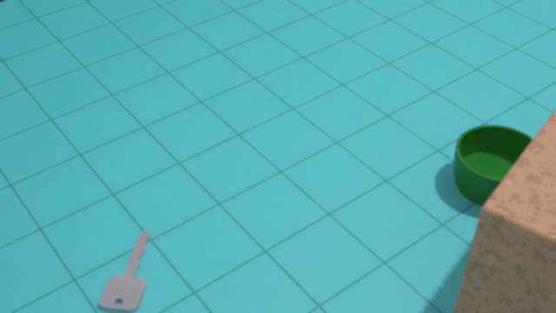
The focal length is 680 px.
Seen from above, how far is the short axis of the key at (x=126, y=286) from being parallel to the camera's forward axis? 82 degrees
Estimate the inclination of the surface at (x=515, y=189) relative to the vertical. 90 degrees
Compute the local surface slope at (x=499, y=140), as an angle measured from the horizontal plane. 85 degrees
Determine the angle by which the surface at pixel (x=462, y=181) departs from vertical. 8 degrees
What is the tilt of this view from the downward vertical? 49 degrees
